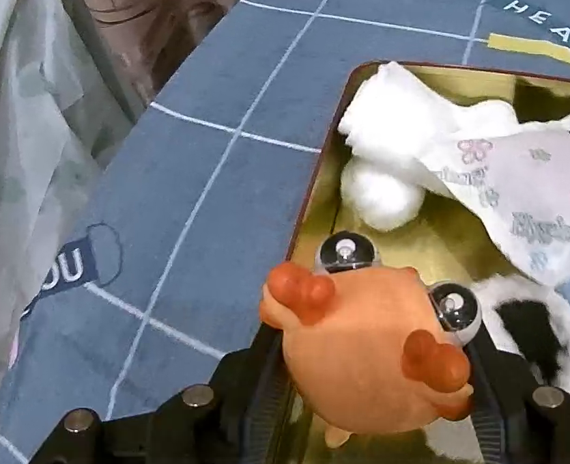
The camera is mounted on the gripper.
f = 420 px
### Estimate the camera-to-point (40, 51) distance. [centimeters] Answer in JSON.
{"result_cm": 49.6}

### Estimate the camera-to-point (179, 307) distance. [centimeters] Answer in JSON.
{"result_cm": 21.9}

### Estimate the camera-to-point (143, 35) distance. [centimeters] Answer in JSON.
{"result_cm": 52.2}

